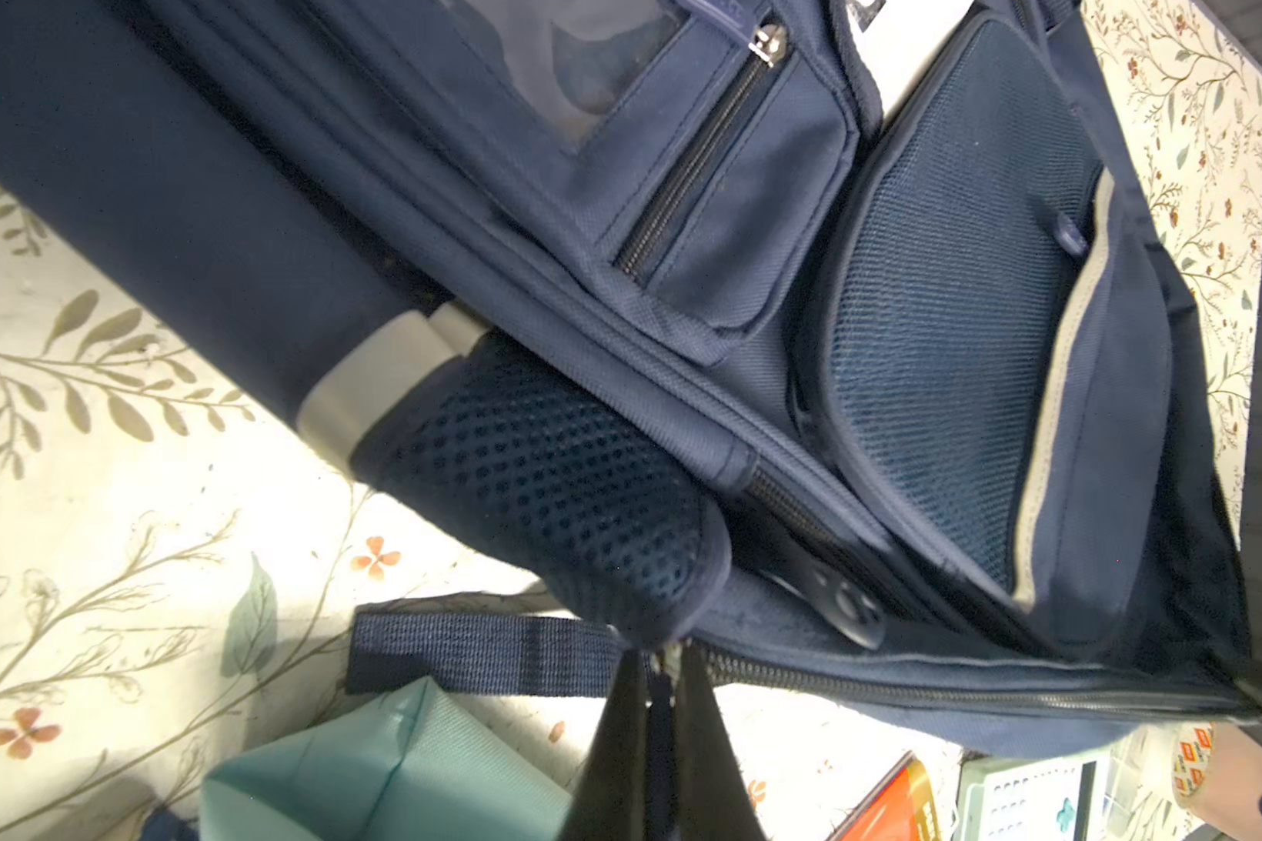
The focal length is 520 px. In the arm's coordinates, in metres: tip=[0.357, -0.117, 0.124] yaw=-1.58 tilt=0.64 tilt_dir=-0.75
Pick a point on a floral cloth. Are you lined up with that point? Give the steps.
Floral cloth: at (149, 559)
Spot straight below the gripper: (516, 526)
Error right in the picture ≈ -0.101 m
Error up in the picture ≈ 0.004 m
Picture right, in the arm's axes = (cos(yaw), sin(yaw)) = (cos(-1.58), sin(-1.58)) = (-0.009, -1.000)
Picture up, in the arm's axes = (-sin(yaw), cos(yaw)) = (1.000, -0.009)
Move = error right × picture right + error up × picture up = -0.101 × (-0.009, -1.000) + 0.004 × (1.000, -0.009) = (0.005, 0.101) m
New position = tip + move = (0.357, -0.117) + (0.005, 0.101) = (0.362, -0.016) m
Length of the move = √(0.005² + 0.101²) = 0.101 m
Lined up (within 0.02 m)? 0.101 ≥ 0.02, so no
